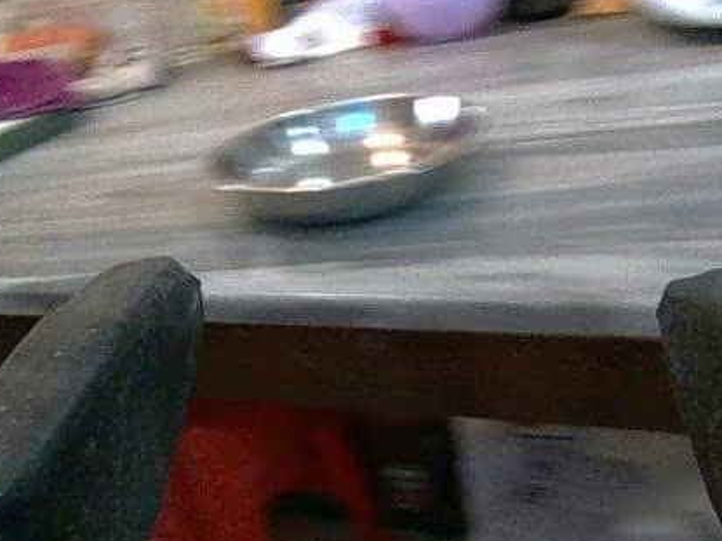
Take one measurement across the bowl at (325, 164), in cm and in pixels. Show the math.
True size ≈ 13.4 cm
Endpoints: (215, 184), (472, 138)
Apparent size = √((472 − 215)² + (184 − 138)²) = 261 px
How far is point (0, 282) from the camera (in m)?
0.36
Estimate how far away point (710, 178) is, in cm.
33.7
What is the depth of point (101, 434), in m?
0.07
